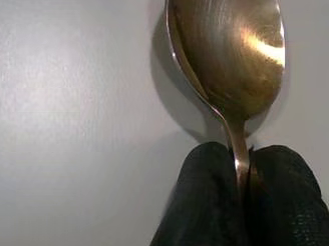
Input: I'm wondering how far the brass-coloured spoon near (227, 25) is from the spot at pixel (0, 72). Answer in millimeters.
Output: 60 mm
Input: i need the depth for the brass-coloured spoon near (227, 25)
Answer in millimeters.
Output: 114 mm
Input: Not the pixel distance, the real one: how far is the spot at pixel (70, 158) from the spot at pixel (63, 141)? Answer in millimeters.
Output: 5 mm
